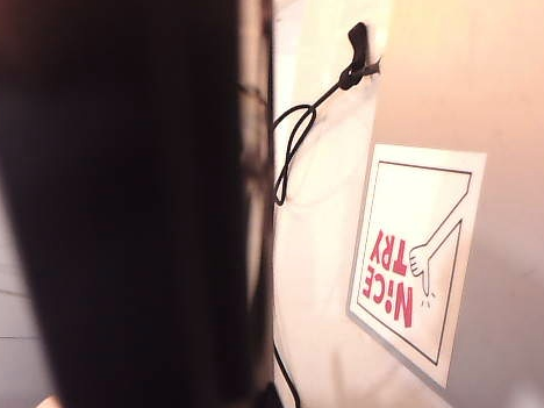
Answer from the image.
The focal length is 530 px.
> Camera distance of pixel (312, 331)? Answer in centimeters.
36.2
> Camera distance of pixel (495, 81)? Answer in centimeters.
19.1
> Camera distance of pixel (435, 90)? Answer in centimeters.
22.8
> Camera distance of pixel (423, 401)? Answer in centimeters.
23.0
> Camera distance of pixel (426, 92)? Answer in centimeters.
23.5
